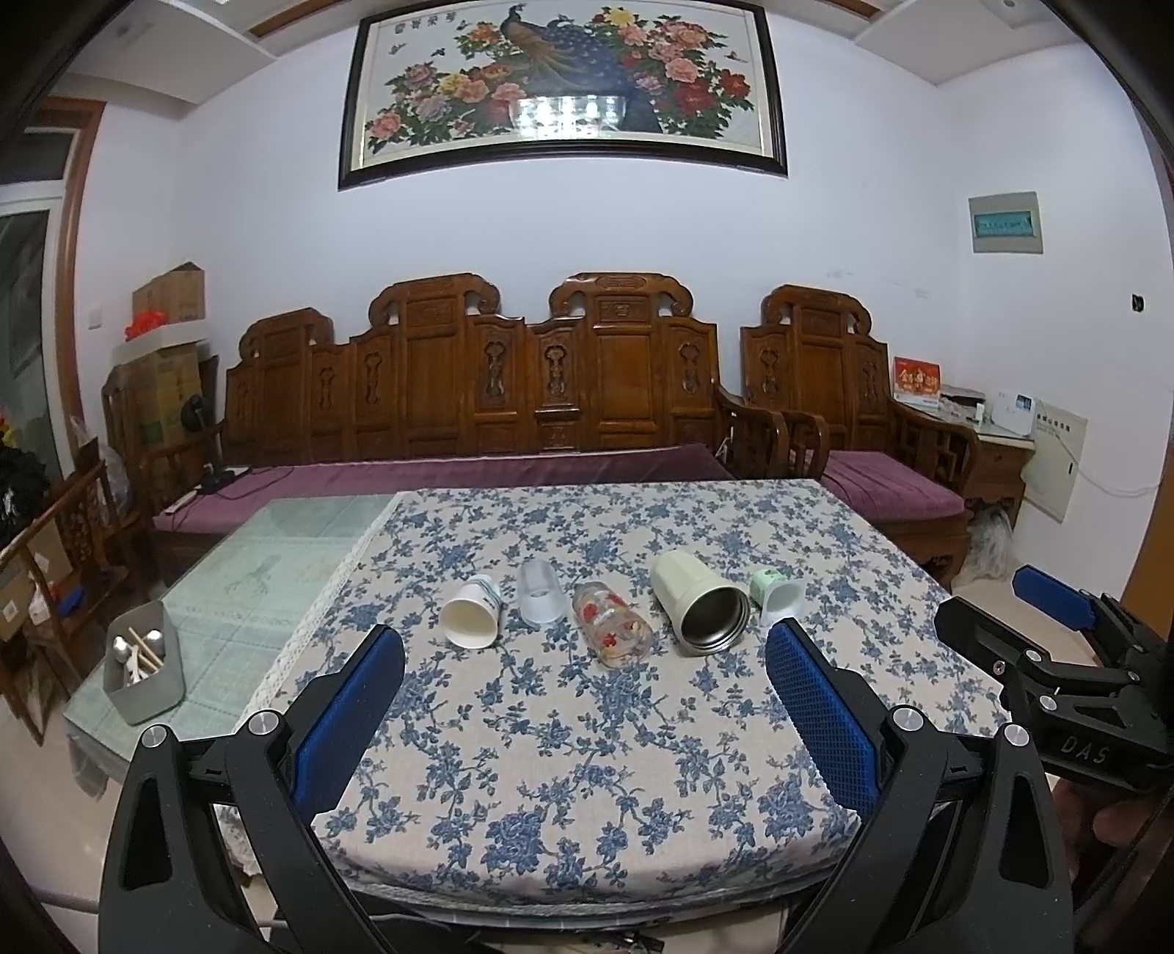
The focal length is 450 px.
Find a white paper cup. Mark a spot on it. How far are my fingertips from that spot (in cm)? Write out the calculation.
Where the fingertips would meet: at (585, 616), depth ≈ 13.1 cm
White paper cup: at (470, 617), depth ≈ 50.2 cm
Ahead = object depth - fingertip depth = 50.2 - 13.1 = 37.1 cm
Right of the fingertips ≈ -13.5 cm
Down from the fingertips ≈ 10.4 cm
Distance = √(ahead² + right² + down²) = √(37.1² + (-13.5)² + 10.4²) = 40.8 cm
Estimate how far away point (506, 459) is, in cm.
153.6
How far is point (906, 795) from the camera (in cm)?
4.7
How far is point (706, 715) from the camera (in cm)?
41.0
